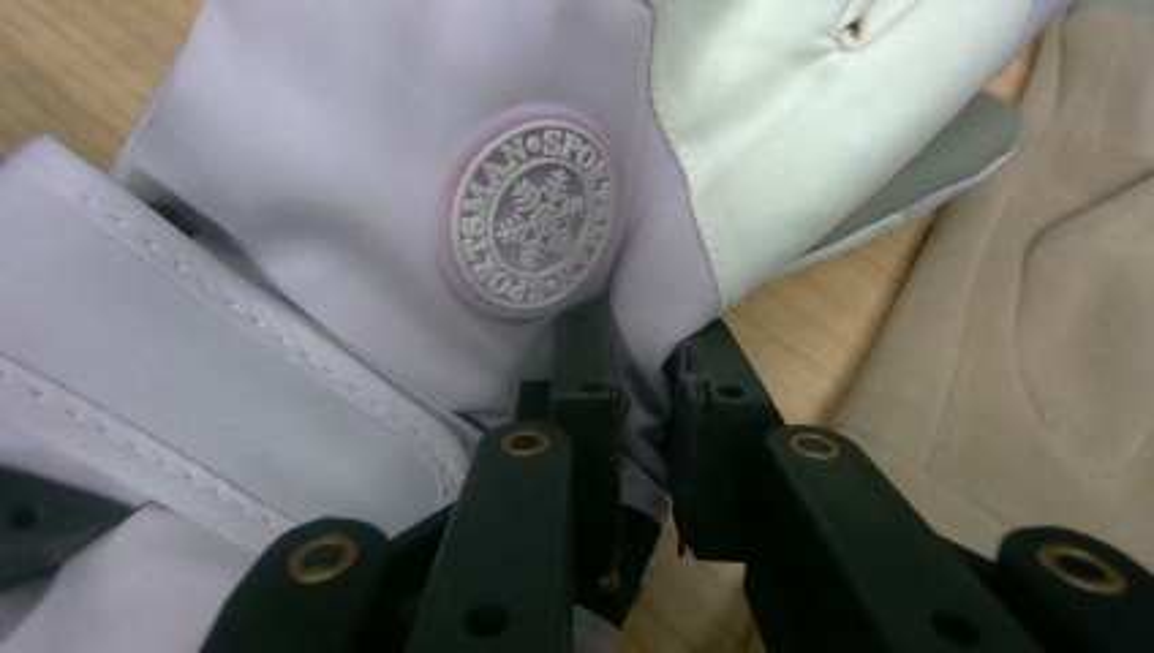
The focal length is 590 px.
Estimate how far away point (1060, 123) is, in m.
0.176
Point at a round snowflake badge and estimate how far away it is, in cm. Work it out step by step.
Position in the image: (534, 189)
Endpoints: (533, 121), (533, 314)
Apparent span = 314 − 121 = 193 px
Actual span ≈ 3.3 cm
Depth = focal length × actual span ÷ apparent span = 590 × 3.3 ÷ 193 = 10.1 cm
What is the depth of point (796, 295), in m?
0.145
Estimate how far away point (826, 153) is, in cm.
9.2
